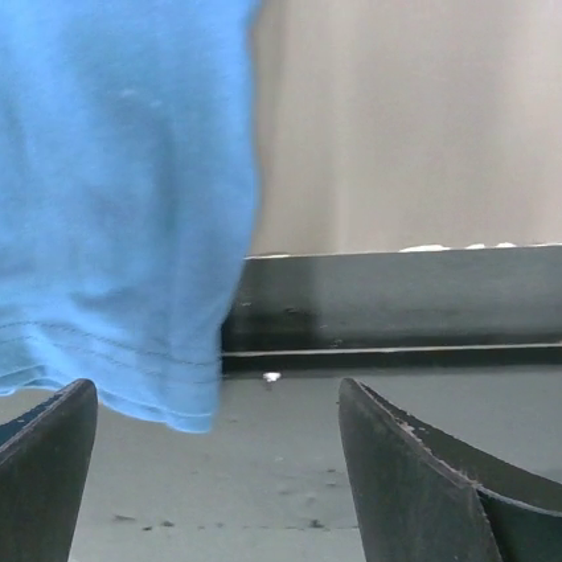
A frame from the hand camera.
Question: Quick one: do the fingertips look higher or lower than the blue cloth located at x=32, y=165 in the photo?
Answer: lower

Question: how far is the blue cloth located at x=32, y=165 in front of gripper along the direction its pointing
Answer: 2.4 in

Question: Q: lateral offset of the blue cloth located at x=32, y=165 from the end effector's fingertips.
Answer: 2.3 in to the left

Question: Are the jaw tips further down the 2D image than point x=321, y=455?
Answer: no

